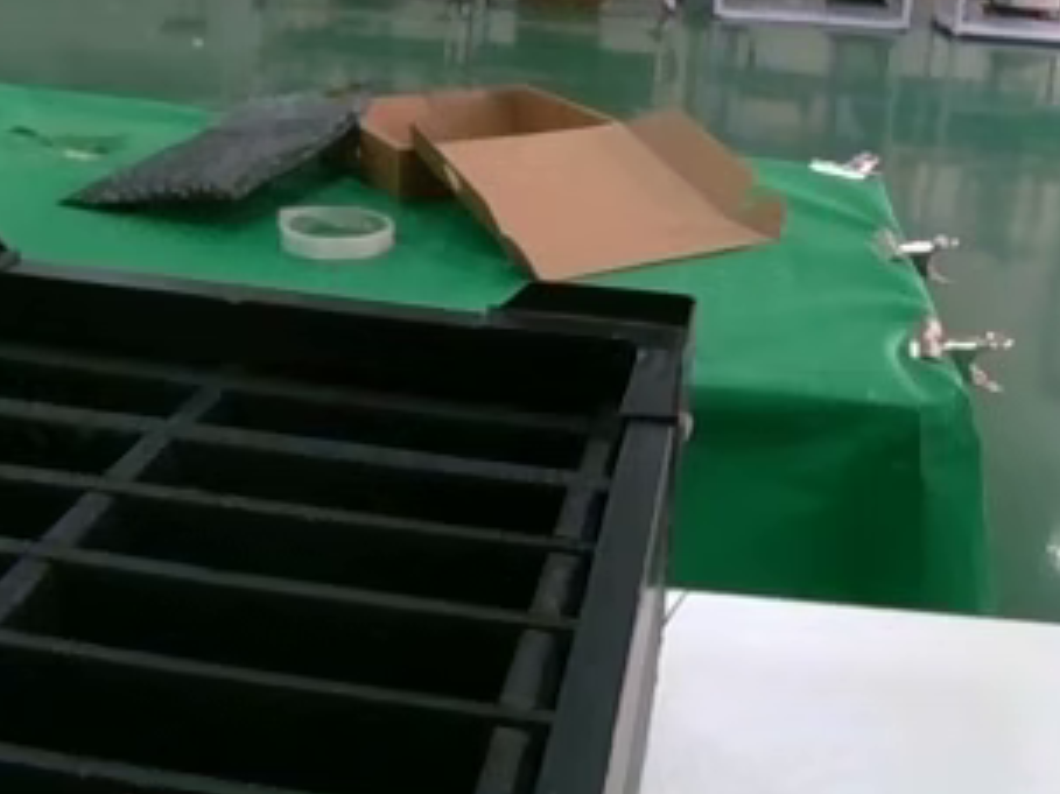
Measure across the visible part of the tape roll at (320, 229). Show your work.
Physical size ≈ 8.7 cm
Edge pixels: (281, 234), (393, 234)
Size in the image = 393 − 281 = 112 px
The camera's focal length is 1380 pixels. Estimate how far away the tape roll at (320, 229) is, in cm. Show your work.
Depth = focal length × physical size ÷ size in the image = 1380 × 8.7 ÷ 112 = 107.2 cm
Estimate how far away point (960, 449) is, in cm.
89.4
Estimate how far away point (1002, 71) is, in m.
5.697
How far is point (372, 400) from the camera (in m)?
0.477
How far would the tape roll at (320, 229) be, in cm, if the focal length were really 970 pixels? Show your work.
Depth = focal length × physical size ÷ size in the image = 970 × 8.7 ÷ 112 = 75.3 cm
